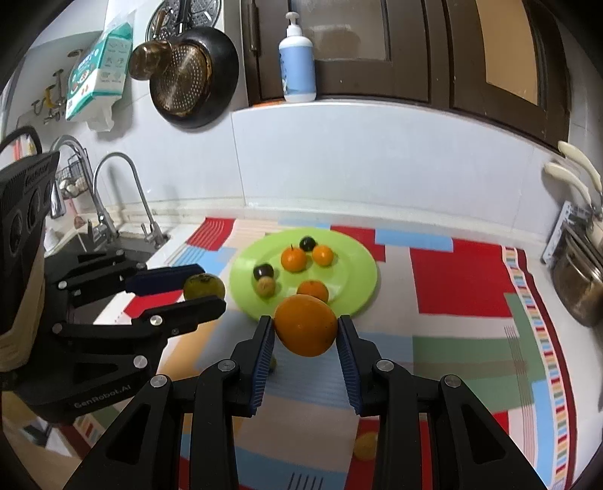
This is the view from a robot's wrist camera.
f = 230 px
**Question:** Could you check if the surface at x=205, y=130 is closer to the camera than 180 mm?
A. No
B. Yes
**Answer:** A

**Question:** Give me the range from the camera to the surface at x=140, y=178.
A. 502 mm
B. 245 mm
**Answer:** A

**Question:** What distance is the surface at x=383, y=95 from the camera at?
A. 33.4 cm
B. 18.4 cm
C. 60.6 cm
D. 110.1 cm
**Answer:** A

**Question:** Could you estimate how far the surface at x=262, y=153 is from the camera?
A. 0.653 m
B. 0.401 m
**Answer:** B

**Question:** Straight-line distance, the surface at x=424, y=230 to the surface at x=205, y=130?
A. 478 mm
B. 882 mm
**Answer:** A

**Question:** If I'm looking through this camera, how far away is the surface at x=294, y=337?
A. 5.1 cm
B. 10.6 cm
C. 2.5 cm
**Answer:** B

